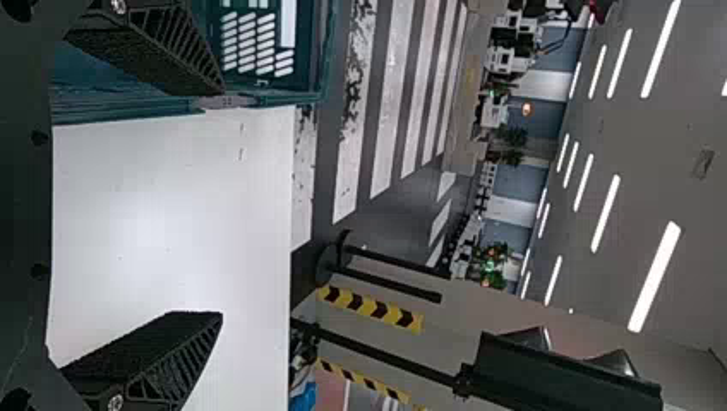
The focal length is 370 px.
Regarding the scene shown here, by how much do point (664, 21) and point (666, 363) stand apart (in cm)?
507.5

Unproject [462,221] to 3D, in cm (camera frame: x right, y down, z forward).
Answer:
(320.0, 58.8, 1210.5)

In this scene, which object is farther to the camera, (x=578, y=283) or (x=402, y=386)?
(x=578, y=283)

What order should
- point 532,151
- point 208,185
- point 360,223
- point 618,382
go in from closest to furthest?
1. point 208,185
2. point 618,382
3. point 360,223
4. point 532,151

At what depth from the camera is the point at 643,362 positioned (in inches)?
93.21

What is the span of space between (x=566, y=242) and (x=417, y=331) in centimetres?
665.4

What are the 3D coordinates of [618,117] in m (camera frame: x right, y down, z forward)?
(4.383, -1.494, 6.351)

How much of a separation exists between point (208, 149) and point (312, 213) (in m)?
1.981

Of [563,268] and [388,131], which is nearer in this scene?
[388,131]

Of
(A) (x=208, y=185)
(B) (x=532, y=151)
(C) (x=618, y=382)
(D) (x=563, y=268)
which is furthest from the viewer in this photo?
(B) (x=532, y=151)

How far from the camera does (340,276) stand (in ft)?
9.650

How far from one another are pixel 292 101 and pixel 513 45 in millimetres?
9102

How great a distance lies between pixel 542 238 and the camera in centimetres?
1091.1

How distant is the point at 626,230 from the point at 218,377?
5.395m

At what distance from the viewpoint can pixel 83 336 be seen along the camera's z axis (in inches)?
15.23

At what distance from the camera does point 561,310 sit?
287.1 centimetres

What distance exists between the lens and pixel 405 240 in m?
5.135

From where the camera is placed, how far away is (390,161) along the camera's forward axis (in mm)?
3754

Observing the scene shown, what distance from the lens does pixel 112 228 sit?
38.9 centimetres

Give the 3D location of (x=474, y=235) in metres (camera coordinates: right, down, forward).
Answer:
(3.475, 1.002, 11.709)

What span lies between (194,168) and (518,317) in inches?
109.30

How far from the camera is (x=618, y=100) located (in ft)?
21.686
